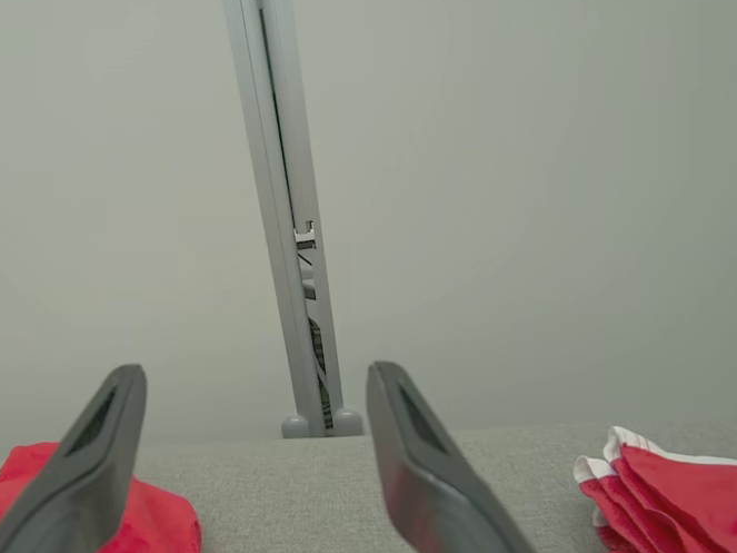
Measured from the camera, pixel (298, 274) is 0.68 m away.
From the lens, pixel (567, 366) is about 0.72 m away.
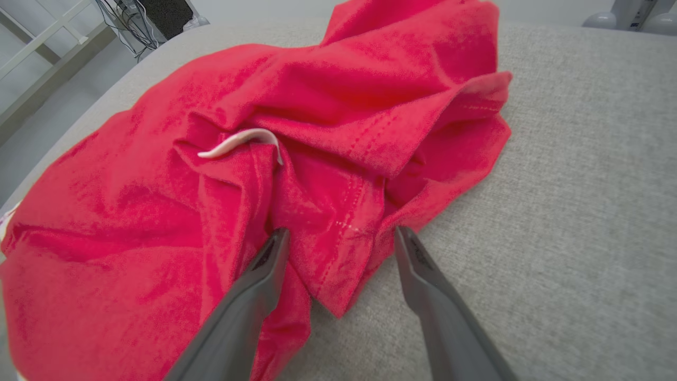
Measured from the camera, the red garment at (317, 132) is 0.11 m away.
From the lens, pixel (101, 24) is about 1.28 m away.
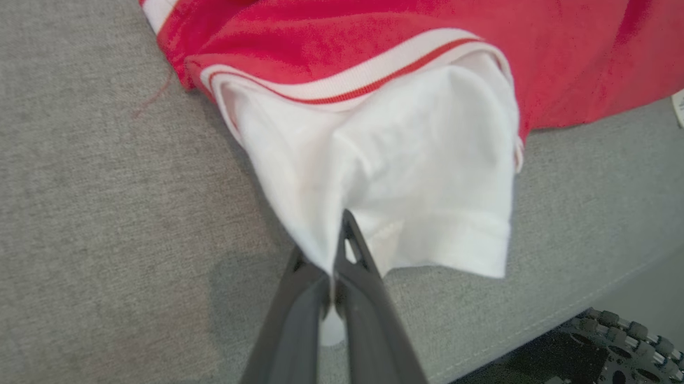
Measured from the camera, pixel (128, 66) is 0.14 m away.
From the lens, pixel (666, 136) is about 0.24 m away.
